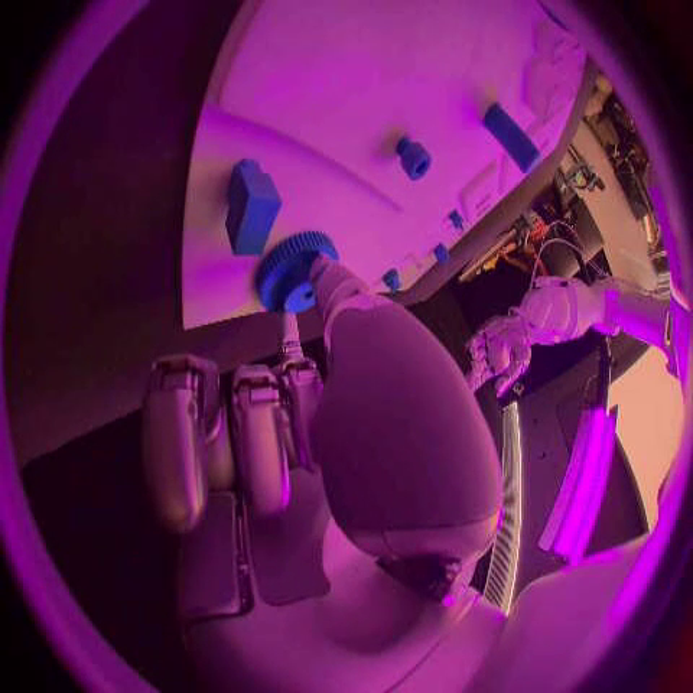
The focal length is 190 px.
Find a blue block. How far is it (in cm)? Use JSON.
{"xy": [253, 198], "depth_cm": 5.1}
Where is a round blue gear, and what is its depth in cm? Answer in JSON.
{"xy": [282, 277], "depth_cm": 12.8}
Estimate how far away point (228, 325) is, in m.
0.153
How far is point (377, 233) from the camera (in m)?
0.157
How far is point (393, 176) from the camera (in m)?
0.093
